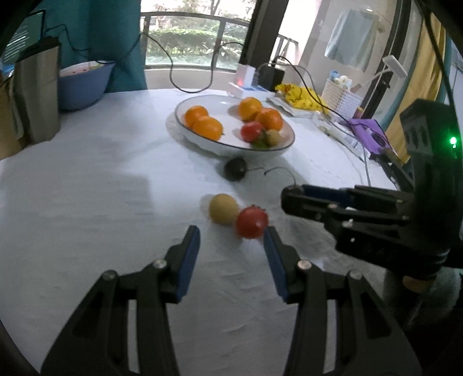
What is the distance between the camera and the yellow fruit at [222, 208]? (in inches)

It's 5.7 in away.

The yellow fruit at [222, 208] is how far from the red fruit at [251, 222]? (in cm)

Around 2.6 cm.

